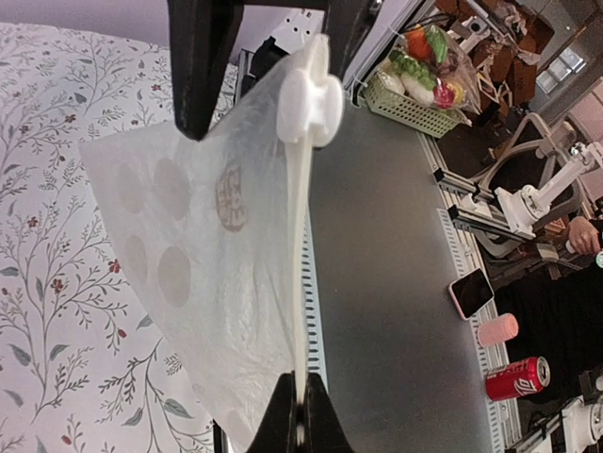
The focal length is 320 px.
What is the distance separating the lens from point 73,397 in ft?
0.759

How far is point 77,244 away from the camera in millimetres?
311

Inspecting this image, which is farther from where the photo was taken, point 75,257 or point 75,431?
point 75,257

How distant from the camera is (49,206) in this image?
1.024 ft

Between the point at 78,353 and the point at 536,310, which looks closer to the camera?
the point at 78,353

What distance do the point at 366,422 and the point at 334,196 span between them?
35.2cm

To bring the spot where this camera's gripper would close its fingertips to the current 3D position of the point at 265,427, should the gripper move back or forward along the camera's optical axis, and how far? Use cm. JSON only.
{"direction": "back", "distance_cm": 3.0}

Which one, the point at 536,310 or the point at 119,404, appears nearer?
the point at 119,404

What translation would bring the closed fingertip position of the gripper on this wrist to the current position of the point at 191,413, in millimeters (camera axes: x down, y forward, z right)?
(146, 186, -111)

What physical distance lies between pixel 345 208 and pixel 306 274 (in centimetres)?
15.3

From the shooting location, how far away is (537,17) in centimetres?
263.8

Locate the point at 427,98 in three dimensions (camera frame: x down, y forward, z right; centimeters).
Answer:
(-30.3, 70.6, 31.6)

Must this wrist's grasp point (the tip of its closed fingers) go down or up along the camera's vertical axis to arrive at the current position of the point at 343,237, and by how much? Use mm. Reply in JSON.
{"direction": "up", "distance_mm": 29}

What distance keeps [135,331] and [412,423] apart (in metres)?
0.384

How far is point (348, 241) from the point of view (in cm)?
49.9

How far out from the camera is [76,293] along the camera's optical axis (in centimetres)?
28.5

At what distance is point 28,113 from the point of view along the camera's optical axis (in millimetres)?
348

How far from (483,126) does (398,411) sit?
4605 millimetres

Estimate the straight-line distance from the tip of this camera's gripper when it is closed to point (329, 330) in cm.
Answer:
32.4

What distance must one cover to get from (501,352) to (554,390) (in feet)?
0.883

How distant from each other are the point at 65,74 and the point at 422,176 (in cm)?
77.1

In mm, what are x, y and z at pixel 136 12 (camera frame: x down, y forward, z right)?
(-449, 528, -348)

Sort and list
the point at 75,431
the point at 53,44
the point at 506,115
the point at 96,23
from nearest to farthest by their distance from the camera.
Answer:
the point at 75,431 → the point at 53,44 → the point at 96,23 → the point at 506,115

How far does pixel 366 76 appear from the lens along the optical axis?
0.742 m

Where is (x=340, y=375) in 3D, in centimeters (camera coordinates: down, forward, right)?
(19.4, 37.6, 5.4)

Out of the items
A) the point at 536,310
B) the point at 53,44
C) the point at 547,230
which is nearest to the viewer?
the point at 53,44

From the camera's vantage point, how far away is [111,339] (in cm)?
28.2
